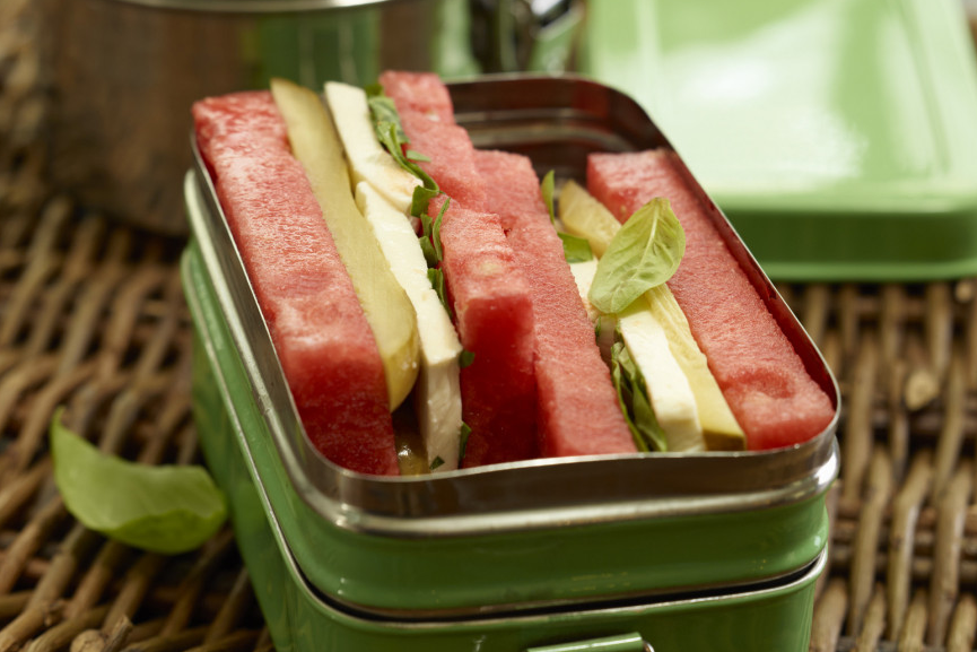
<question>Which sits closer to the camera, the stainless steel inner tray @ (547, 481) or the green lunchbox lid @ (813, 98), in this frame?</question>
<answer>Of the stainless steel inner tray @ (547, 481) and the green lunchbox lid @ (813, 98), the camera is closer to the stainless steel inner tray.</answer>
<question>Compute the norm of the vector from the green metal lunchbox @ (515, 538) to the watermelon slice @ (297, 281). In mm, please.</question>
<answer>From the green metal lunchbox @ (515, 538) to the watermelon slice @ (297, 281) it is 68mm.</answer>
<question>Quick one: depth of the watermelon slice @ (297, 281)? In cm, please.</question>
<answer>The camera sees the watermelon slice @ (297, 281) at a depth of 41.3cm.</answer>
